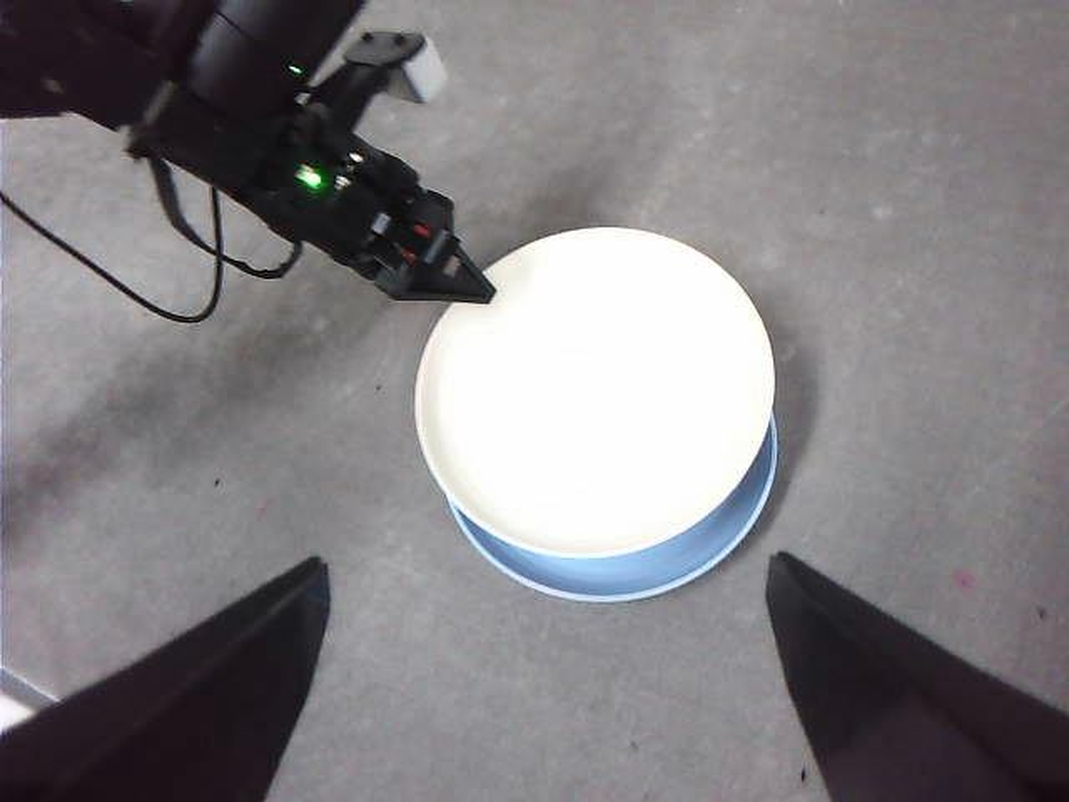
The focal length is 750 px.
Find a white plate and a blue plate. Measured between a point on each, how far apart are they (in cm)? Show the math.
White plate: pixel (593, 385), depth ≈ 44.4 cm
Blue plate: pixel (668, 560), depth ≈ 42.0 cm
Offset in the image plane ≈ 10.6 cm
Depth offset = 44.4 - 42.0 = 2.4 cm
Total distance = √(offset in the image plane² + depth offset²) = √(10.6² + 2.4²) = 10.9 cm
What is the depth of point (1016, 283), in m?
0.493
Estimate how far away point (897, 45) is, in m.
0.629
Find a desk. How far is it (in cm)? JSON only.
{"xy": [936, 251], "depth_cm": 51.5}
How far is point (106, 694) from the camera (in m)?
0.081
